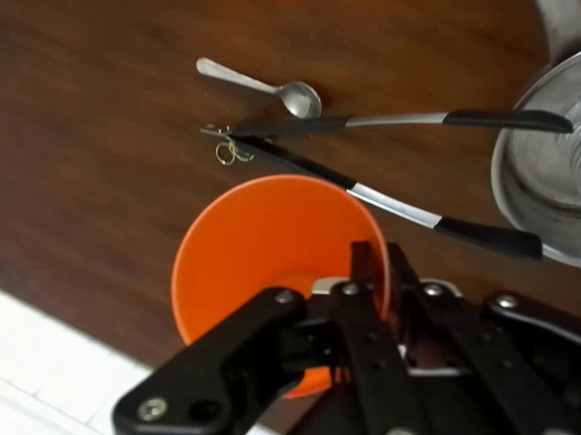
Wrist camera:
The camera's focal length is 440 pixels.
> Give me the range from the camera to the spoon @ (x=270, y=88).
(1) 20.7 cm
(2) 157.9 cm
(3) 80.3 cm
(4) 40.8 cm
(4)
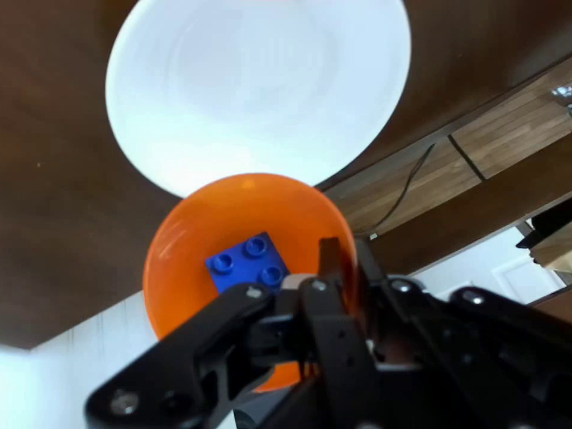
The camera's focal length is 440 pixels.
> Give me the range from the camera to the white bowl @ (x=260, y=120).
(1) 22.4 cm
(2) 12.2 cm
(1)
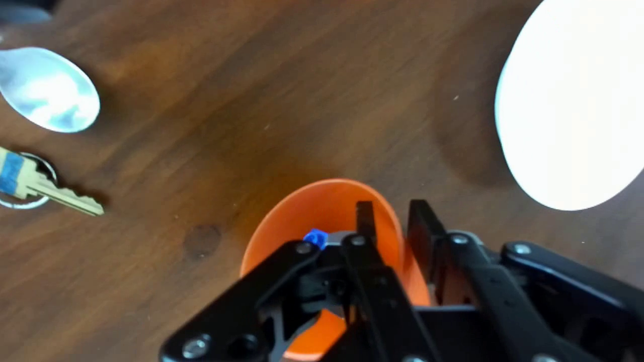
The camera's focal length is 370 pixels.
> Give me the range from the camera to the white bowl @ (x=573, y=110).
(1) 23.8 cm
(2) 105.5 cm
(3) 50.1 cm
(1)
